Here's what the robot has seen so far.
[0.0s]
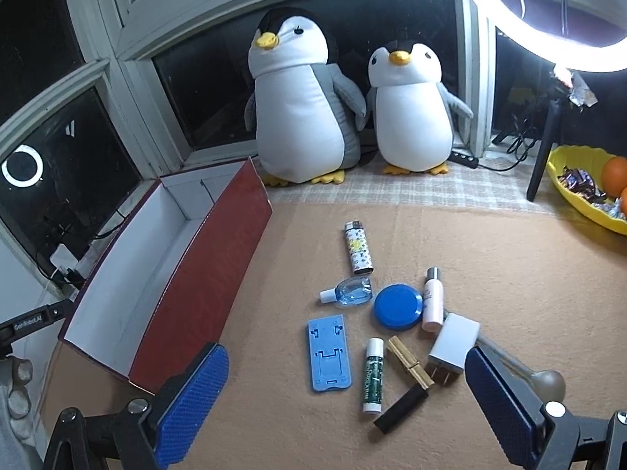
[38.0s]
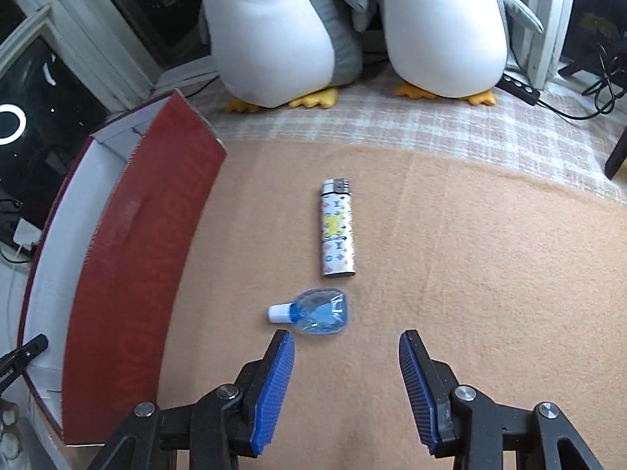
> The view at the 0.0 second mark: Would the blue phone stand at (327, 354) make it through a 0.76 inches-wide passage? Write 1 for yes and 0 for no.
0
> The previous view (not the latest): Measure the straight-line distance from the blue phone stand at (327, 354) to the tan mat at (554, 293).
around 10.4 inches
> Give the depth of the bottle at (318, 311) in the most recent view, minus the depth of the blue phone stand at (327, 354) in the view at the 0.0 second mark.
-3.1 inches
